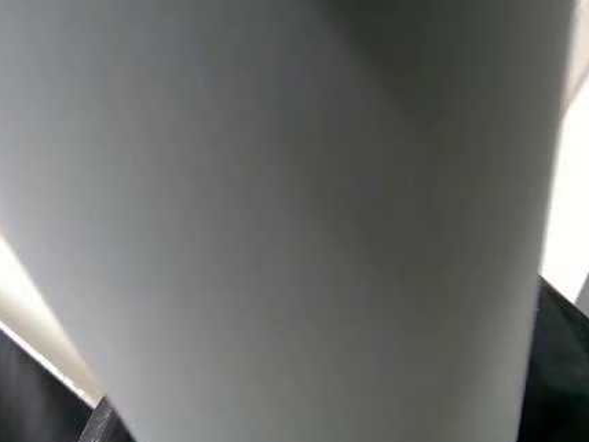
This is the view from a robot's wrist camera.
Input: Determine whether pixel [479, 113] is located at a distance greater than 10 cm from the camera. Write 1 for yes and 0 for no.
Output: 0
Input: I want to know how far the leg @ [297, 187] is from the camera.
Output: Approx. 4.9 cm
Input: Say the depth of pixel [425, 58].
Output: Approx. 4.6 cm
